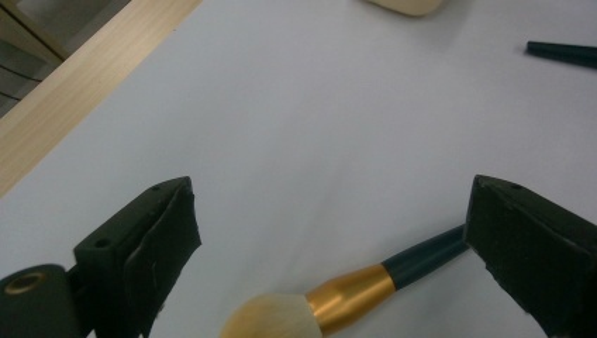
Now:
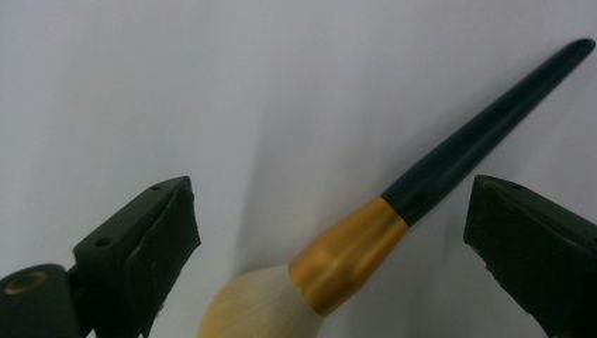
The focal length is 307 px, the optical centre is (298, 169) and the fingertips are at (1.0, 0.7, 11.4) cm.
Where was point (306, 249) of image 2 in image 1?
[319, 287]
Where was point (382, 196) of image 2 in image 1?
[382, 263]
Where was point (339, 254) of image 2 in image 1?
[344, 292]
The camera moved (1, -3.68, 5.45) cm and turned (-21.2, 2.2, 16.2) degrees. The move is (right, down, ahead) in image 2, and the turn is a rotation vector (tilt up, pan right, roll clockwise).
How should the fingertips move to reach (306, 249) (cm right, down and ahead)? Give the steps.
In image 1: (319, 287)
Lens distortion: small
Without the rotation = (319, 287) rotated by (21.2, -2.2, -16.2) degrees = (321, 161)
Shift in y = 161 − 249 = -88 px
Pixels from centre = 161 − 169 = -8 px
Depth = (focal length × move down − pixels from centre × move ahead) ÷ shift = (307 × (-3.68) − (-8) × 5.45) ÷ (-88) = (-1129.76 − (-43.6)) ÷ (-88) = -1086.16 ÷ (-88) = 12.3 cm
Right of the camera = (x − centre x) × depth ÷ focal length = (306 − 298) × 12.3 ÷ 307 = 0.3 cm
Down from the camera = (y − centre y) × depth ÷ focal length = (249 − 169) × 12.3 ÷ 307 = 3.2 cm
From the fingertips = (right, down, depth) − fingertips = (0.3, 3.2, 12.3) − (1.0, 0.7, 11.4) = (-0.7, 2.5, 0.9) cm
If I closed now, would that point be between the fingertips? no
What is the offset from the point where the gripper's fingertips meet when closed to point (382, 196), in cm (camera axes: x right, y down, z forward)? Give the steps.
In image 1: (382, 263)
Lens distortion: small
Without the rotation = (382, 263) rotated by (21.2, -2.2, -16.2) degrees = (374, 123)
Shift in y = 123 − 196 = -73 px
Pixels from centre = 123 − 169 = -46 px
Depth = (focal length × move down − pixels from centre × move ahead) ÷ shift = (307 × (-3.68) − (-46) × 5.45) ÷ (-73) = (-1129.76 − (-250.7)) ÷ (-73) = -879.06 ÷ (-73) = 12.0 cm
Right of the camera = (x − centre x) × depth ÷ focal length = (382 − 298) × 12.0 ÷ 307 = 3.3 cm
Down from the camera = (y − centre y) × depth ÷ focal length = (196 − 169) × 12.0 ÷ 307 = 1.1 cm
From the fingertips = (right, down, depth) − fingertips = (3.3, 1.1, 12.0) − (1.0, 0.7, 11.4) = (2.3, 0.4, 0.6) cm
If I closed now, would that point be between the fingertips? maybe
